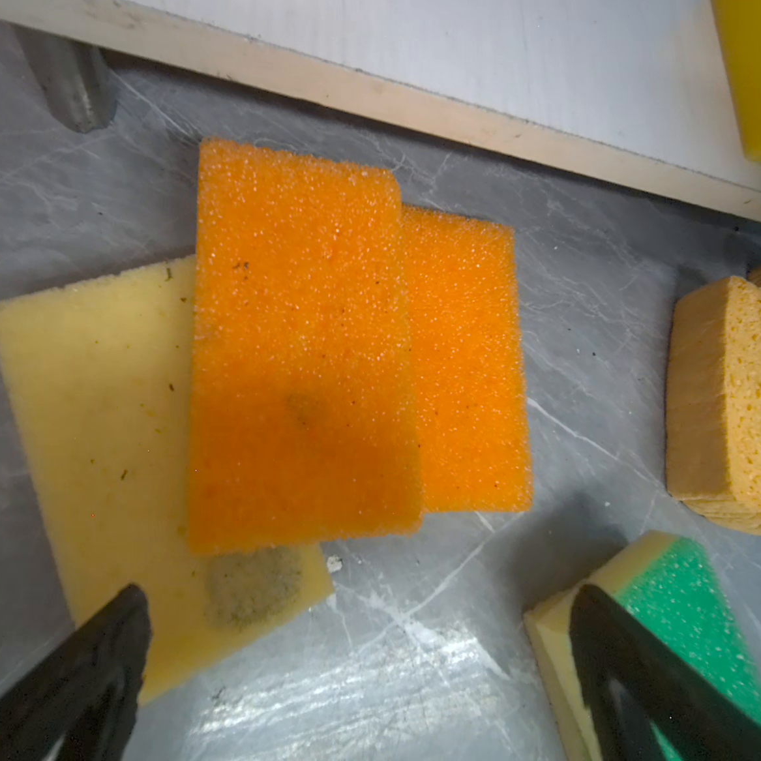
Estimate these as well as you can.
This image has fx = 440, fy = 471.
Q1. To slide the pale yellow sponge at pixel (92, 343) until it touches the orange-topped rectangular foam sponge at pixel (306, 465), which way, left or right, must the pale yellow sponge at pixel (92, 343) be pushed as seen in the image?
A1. right

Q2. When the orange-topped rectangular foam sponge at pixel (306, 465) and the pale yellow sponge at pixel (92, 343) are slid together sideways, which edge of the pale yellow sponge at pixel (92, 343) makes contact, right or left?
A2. right

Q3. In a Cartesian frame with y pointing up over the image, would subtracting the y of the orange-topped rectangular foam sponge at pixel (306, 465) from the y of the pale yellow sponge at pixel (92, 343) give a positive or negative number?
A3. positive

